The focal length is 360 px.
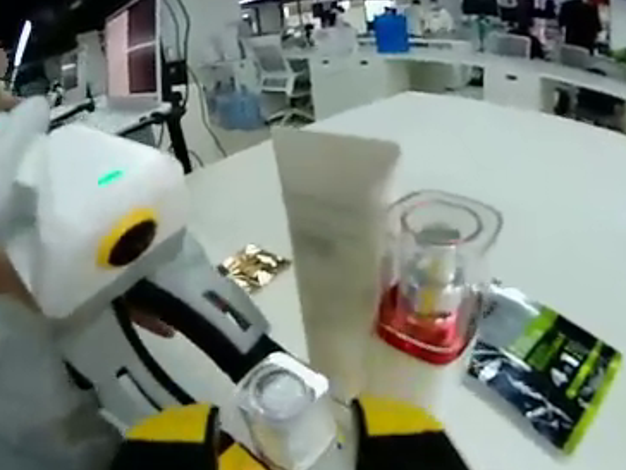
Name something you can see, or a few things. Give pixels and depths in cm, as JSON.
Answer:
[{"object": "tube", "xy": [334, 252], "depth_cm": 14.8}, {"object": "red-collared bottle", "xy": [432, 279], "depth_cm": 11.6}, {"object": "small gold packet", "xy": [243, 264], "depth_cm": 38.9}]

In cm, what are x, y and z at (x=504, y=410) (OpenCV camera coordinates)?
(13.6, 12.1, 20.5)

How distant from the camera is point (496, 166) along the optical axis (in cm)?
55.1

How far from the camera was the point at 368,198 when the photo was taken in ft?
0.42

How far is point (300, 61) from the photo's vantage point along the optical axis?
10.437 ft

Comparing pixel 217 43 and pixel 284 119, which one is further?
pixel 217 43

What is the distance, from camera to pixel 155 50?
21.97 inches

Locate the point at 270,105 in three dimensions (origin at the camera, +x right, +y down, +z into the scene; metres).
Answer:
(-0.413, -1.306, 3.470)

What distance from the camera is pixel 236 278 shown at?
14.54 inches

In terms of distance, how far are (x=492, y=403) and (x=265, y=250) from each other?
28.6 centimetres

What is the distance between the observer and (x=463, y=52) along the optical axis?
2735 mm

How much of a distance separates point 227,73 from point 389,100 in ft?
10.31

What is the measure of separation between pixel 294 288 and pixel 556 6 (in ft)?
15.53

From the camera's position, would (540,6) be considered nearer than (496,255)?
No

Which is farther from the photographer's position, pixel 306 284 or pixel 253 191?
pixel 253 191

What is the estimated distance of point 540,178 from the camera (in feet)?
1.65

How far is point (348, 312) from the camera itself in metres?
0.16

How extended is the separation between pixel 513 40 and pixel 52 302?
3.76m
